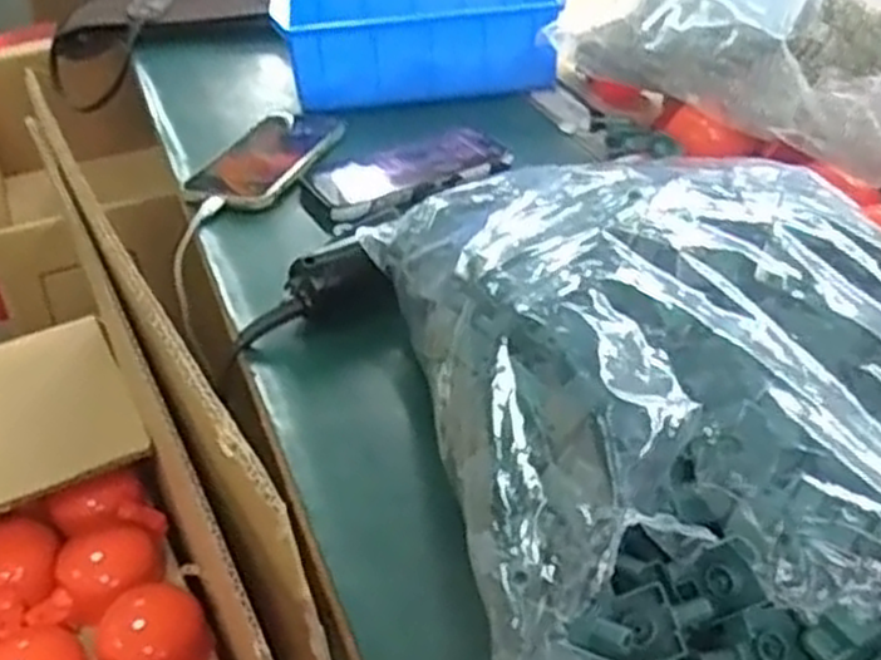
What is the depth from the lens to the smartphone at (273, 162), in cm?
78.1
